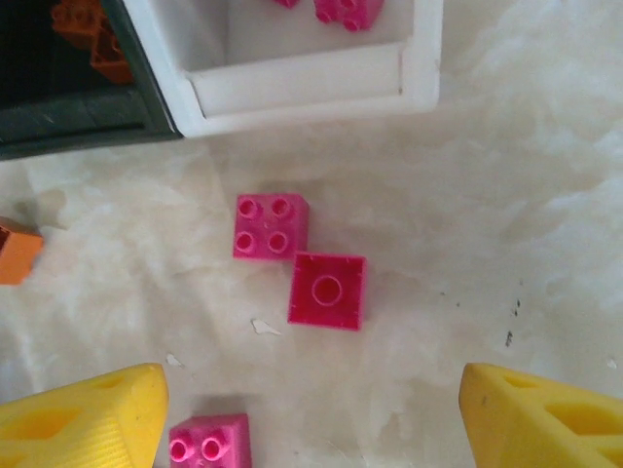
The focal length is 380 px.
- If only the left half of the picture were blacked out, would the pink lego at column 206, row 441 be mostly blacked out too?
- Yes.
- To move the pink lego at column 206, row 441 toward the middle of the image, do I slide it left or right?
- Right.
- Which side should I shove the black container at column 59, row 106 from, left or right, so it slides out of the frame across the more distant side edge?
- Left.
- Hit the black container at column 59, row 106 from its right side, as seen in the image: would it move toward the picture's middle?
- No.
